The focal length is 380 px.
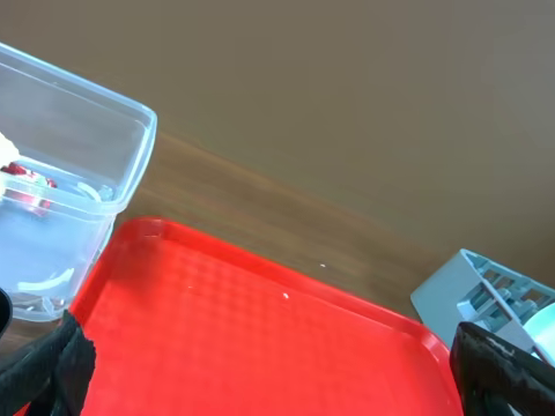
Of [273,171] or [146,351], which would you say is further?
[273,171]

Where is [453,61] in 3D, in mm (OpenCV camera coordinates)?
(262, -217, 558)

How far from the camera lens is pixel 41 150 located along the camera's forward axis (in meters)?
0.366

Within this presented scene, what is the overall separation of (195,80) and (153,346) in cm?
40.4

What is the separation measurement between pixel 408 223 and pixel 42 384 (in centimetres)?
69.3

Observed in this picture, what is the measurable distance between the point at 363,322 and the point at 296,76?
35.9cm

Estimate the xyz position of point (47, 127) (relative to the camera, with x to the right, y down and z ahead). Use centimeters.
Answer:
(-21.7, -7.6, 35.0)

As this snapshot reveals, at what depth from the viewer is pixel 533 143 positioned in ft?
2.068

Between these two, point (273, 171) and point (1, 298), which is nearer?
point (1, 298)

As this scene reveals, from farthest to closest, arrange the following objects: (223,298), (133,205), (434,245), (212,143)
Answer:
(434,245)
(212,143)
(133,205)
(223,298)

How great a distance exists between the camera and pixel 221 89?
56.4 centimetres

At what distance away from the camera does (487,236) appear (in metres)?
0.727

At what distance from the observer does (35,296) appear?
0.246 m

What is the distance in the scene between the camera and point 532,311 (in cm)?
54.9

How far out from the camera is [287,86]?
0.566 metres

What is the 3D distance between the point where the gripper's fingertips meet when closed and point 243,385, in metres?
0.223

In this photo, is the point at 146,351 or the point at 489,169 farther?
the point at 489,169

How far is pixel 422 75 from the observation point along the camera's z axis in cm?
56.6

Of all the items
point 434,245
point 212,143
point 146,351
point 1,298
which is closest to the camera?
point 1,298

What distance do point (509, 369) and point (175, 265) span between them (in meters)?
0.320

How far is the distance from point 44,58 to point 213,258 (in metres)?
0.403

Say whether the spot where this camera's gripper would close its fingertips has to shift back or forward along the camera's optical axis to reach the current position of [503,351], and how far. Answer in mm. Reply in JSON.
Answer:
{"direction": "back", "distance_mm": 19}

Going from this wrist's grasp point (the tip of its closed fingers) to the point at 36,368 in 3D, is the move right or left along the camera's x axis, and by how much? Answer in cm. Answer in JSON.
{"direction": "left", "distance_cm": 4.6}

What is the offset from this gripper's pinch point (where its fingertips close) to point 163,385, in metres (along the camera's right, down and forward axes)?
(-0.077, 0.090, 0.164)

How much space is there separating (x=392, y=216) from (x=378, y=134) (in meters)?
0.166

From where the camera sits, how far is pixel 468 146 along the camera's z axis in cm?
62.8

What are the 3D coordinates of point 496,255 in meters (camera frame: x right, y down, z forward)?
(0.441, 0.097, 0.755)
